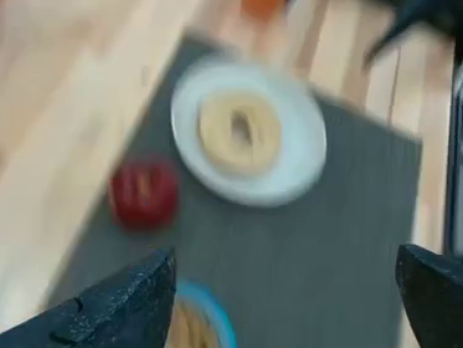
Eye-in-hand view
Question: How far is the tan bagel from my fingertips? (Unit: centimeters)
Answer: 36.8

